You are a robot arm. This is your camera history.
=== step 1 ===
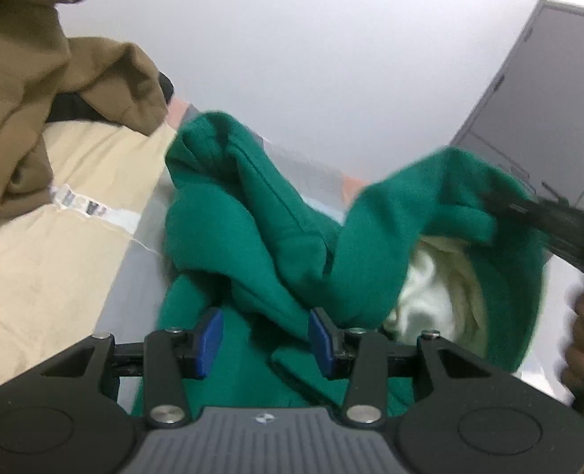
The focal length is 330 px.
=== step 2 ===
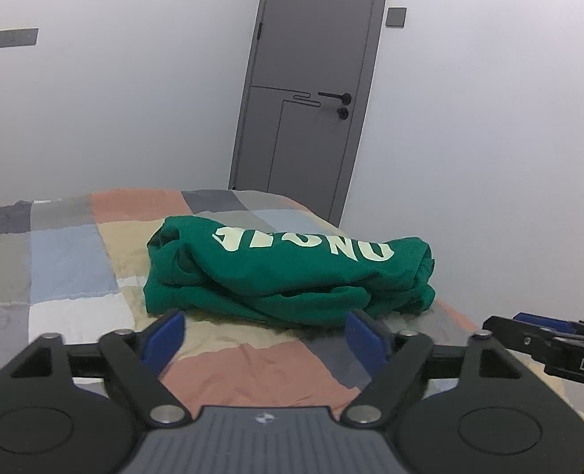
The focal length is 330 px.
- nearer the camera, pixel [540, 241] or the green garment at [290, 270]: the green garment at [290, 270]
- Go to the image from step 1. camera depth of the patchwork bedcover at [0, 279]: 18 centimeters
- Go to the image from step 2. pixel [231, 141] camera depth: 204 centimeters
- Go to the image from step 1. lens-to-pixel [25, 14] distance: 20 centimeters
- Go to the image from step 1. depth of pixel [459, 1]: 122 centimeters
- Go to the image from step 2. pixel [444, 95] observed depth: 105 centimeters
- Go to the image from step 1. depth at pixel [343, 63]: 141 centimeters
